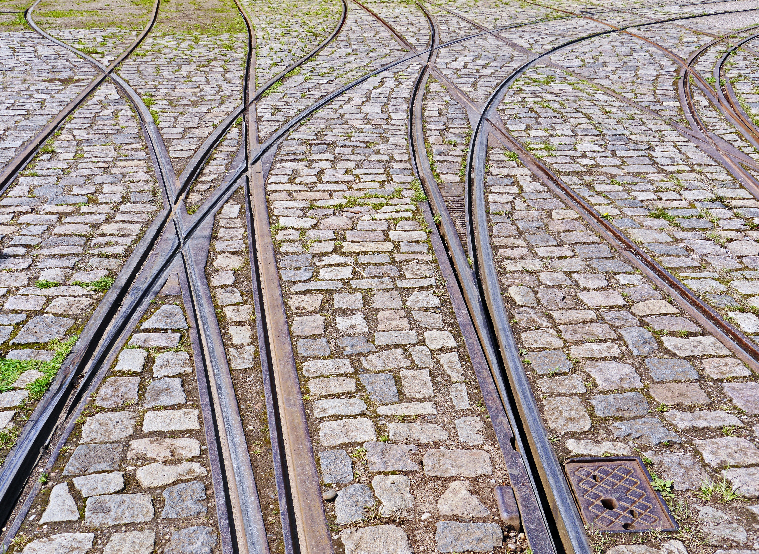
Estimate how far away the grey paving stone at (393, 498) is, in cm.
244.5
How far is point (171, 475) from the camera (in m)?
2.486
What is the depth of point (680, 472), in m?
2.549
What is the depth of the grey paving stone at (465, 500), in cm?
241.6
